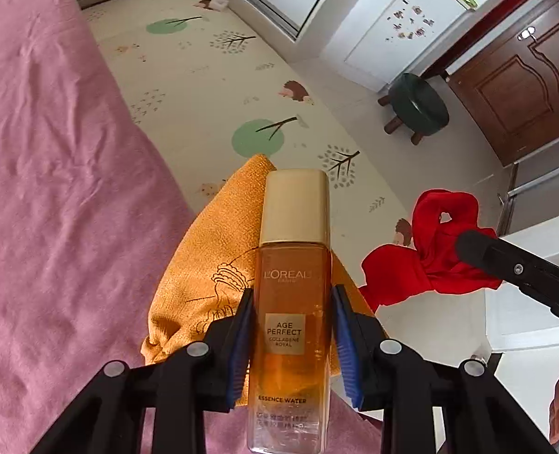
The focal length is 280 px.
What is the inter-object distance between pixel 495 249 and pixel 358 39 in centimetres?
132.8

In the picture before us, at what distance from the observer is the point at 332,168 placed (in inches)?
41.81

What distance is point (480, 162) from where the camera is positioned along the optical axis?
1.678m

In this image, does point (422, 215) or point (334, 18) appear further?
point (334, 18)

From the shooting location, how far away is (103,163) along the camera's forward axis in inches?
10.71

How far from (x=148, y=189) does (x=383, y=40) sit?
1269 mm

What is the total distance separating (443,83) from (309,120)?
1.649 meters

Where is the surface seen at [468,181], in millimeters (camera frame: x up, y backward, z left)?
(292, -1499, -1195)

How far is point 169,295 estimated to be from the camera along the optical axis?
135 millimetres

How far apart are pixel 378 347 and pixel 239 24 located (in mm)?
1535

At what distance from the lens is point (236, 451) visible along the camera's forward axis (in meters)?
0.222

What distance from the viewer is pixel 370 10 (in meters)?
0.929

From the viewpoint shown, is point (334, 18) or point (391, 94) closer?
point (334, 18)

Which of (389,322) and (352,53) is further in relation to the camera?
(352,53)

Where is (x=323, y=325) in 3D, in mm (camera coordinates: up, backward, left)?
(-37, -100, -16)

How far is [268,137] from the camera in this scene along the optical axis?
999 millimetres

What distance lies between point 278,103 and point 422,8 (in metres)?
0.780

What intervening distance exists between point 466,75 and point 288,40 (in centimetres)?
166.0

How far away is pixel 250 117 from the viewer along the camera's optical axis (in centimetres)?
99.6

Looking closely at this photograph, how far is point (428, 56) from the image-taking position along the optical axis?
3.807ft

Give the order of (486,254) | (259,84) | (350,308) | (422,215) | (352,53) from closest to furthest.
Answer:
(350,308), (486,254), (422,215), (259,84), (352,53)

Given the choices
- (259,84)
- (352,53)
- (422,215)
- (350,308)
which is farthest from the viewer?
(352,53)

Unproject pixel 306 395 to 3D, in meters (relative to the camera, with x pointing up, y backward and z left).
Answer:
(-0.063, -0.091, -0.009)
